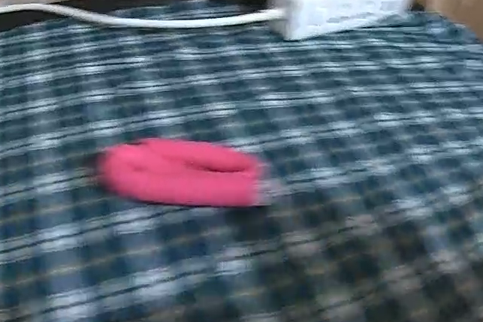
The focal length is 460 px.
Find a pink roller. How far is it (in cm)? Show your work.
Location: (166, 172)
Edge pixels: (99, 165), (260, 179)
Size in the image = sqrt((260 - 99)^2 + (179 - 165)^2) = 162 px
Actual size ≈ 8.1 cm
Depth = focal length * actual size / size in the image = 460 * 8.1 / 162 = 23.0 cm
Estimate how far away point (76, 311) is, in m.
0.188
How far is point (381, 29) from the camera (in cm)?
44.0
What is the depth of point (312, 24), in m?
0.386
